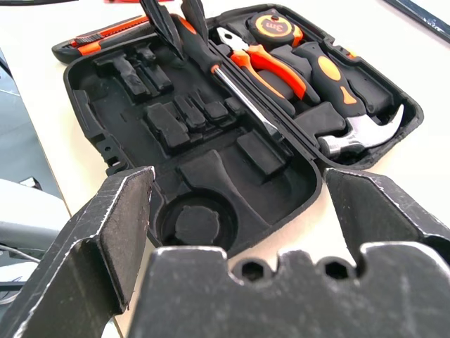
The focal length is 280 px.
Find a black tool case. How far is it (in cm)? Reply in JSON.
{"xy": [230, 184], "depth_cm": 21.5}
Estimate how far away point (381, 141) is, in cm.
25.1
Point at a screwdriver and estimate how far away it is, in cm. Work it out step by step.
Position in the image: (208, 61)
Edge pixels: (174, 22), (279, 140)
Apparent size = sqrt((279 - 174)^2 + (140 - 22)^2) = 158 px
True size: about 15.3 cm
Depth = focal length * true size / apparent size = 280 * 15.3 / 158 = 27.1 cm
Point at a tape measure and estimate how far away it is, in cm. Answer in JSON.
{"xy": [271, 28], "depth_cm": 33.0}
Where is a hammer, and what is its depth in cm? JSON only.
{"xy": [366, 134], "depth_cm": 25.6}
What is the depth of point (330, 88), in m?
0.280
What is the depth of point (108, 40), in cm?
32.1
